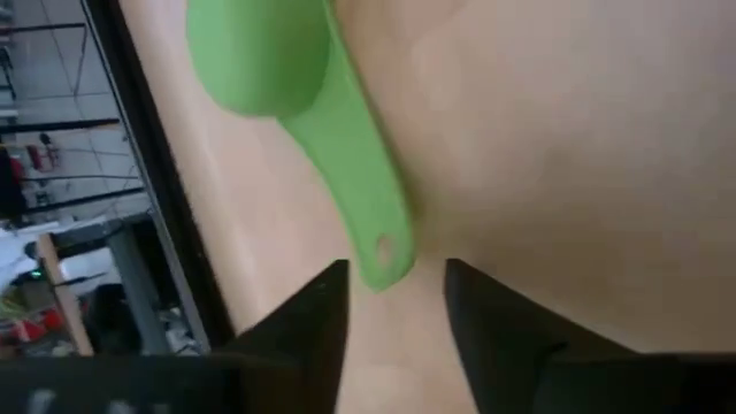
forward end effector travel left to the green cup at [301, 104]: 4.0 cm.
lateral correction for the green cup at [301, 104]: Left.
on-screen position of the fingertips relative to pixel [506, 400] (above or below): Above.
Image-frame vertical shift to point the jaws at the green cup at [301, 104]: Up.
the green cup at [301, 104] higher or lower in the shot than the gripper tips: Higher.
